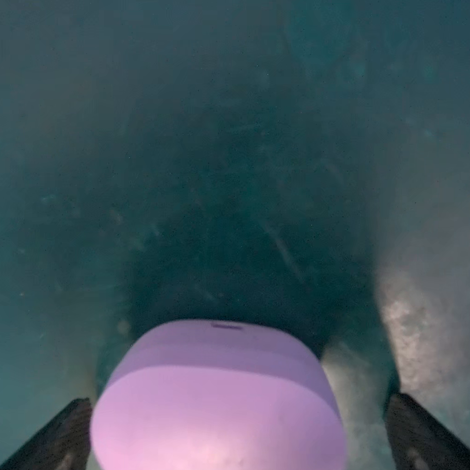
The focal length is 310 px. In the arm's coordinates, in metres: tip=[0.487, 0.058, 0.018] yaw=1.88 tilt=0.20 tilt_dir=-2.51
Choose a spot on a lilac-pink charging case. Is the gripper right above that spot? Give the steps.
Lilac-pink charging case: at (219, 422)
Where the gripper would land: (249, 419)
Error right in the picture ≈ -0.006 m
Error up in the picture ≈ 0.018 m
Picture right, in the arm's axes = (cos(yaw), sin(yaw)) = (cos(1.88), sin(1.88)) = (-0.304, 0.953)
Picture up, in the arm's axes = (-sin(yaw), cos(yaw)) = (-0.953, -0.304)
Move = error right × picture right + error up × picture up = -0.006 × (-0.304, 0.953) + 0.018 × (-0.953, -0.304) = (-0.015, -0.011) m
New position = tip + move = (0.487, 0.058) + (-0.015, -0.011) = (0.472, 0.047) m
Distance to move = √((-0.015)² + (-0.011)²) = 0.019 m
Lined up (within 0.02 m)? 0.019 < 0.02, so yes
